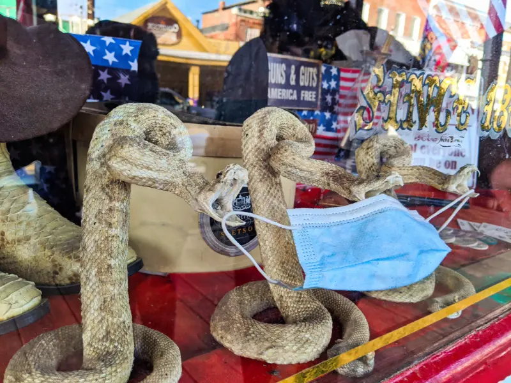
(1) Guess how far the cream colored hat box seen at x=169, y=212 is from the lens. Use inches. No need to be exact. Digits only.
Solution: 31
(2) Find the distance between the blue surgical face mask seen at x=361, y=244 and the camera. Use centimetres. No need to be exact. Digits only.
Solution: 60
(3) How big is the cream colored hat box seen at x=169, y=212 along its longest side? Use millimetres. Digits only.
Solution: 325
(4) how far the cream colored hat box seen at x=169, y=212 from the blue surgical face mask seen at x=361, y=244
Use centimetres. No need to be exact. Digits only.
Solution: 29
